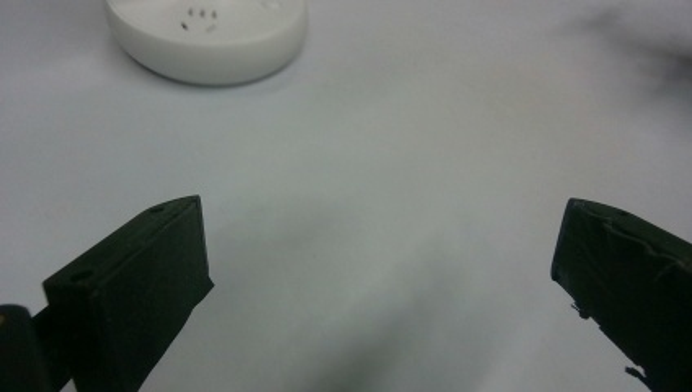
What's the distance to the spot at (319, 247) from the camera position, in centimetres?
15.7
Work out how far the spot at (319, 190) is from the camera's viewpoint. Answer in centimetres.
17.5
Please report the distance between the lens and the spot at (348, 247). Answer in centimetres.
16.0
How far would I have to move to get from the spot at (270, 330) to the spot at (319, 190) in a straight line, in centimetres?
7.0
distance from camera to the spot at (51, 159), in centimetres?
15.9
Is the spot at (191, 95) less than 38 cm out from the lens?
Yes.
